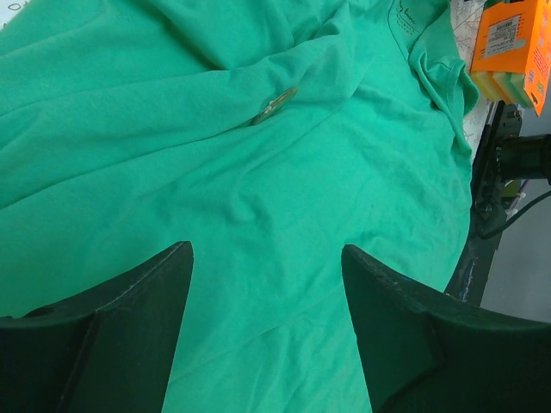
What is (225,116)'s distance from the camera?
220 mm

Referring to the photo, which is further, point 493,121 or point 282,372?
point 493,121

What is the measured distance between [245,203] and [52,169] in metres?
0.122

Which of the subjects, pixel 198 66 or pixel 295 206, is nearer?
pixel 198 66

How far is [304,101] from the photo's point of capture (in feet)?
0.878

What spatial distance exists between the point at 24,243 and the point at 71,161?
4.9 cm

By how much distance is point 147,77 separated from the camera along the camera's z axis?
211 millimetres

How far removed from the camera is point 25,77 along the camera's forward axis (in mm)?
173

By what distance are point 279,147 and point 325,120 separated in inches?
2.63

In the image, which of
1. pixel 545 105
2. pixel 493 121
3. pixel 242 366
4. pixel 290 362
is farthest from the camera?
pixel 545 105

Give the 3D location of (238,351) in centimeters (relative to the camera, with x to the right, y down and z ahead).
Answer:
(-2.2, 10.6, 25.1)

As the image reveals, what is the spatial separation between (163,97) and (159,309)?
13.8cm

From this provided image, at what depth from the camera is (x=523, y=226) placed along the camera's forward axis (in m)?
0.578

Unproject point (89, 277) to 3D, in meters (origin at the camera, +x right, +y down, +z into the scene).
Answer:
(-0.100, 0.038, 0.188)

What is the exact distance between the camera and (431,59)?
1.238ft

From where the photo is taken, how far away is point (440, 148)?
0.384 m

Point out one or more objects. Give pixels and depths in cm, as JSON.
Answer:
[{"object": "brooch", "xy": [273, 105], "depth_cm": 23.1}]

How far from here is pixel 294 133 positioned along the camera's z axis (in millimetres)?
269
